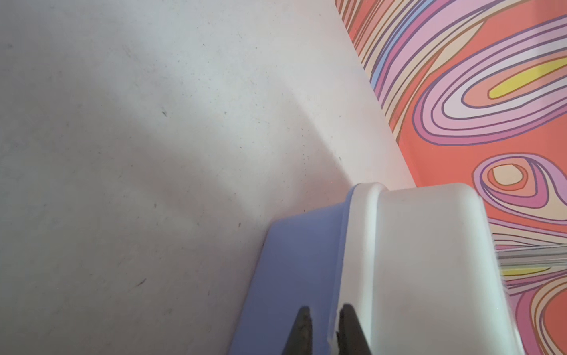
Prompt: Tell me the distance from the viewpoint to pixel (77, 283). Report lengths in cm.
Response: 11.2

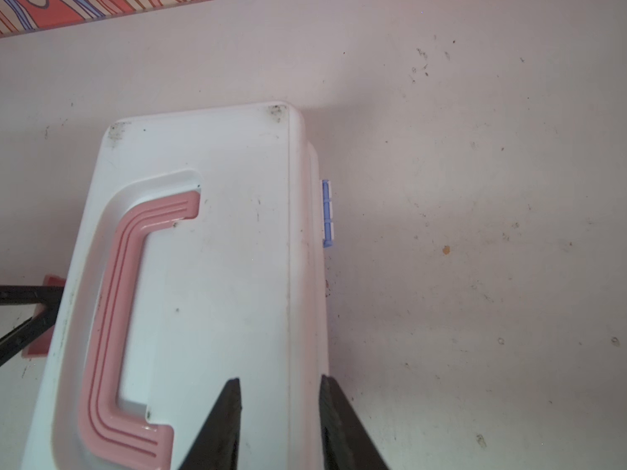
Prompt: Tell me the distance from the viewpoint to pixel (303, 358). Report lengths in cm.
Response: 13.2

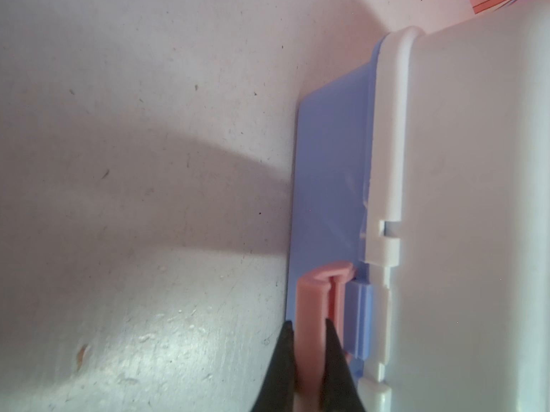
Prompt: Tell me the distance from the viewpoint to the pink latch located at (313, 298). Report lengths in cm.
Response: 7.4

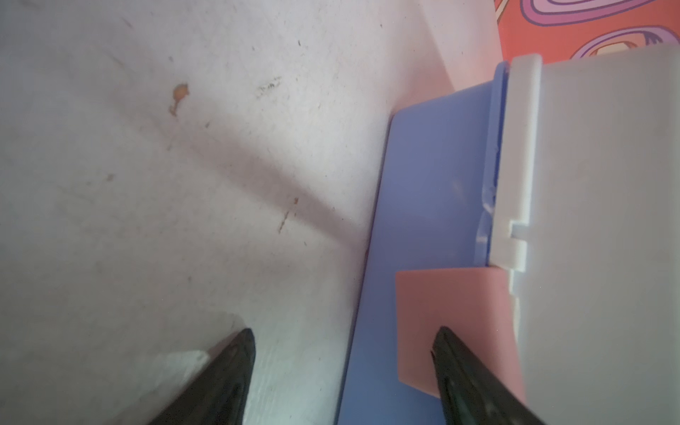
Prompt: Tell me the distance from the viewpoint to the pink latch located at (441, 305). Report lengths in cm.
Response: 9.7

